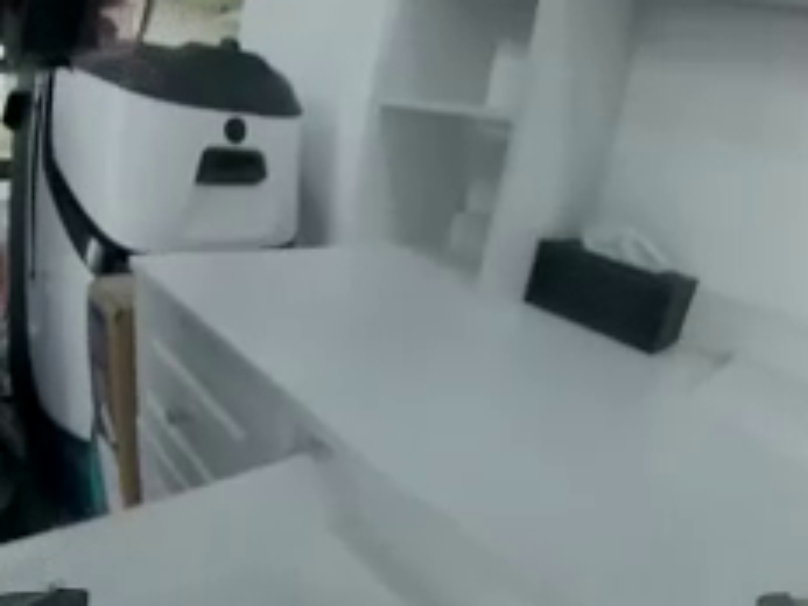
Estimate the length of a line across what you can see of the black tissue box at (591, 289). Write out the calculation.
Real size: about 21.9 cm
Opposite edges: (529, 269), (682, 319)
Size in pixels = sqrt((682 - 529)^2 + (319 - 269)^2) = 161 px
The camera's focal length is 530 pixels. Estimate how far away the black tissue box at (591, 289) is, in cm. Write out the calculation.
Depth = focal length * real size / size in pixels = 530 * 21.9 / 161 = 72.1 cm
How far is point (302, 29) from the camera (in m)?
1.259
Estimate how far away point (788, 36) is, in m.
0.575
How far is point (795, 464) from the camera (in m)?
0.430
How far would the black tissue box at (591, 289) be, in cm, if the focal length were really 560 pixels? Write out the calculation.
Depth = focal length * real size / size in pixels = 560 * 21.9 / 161 = 76.2 cm
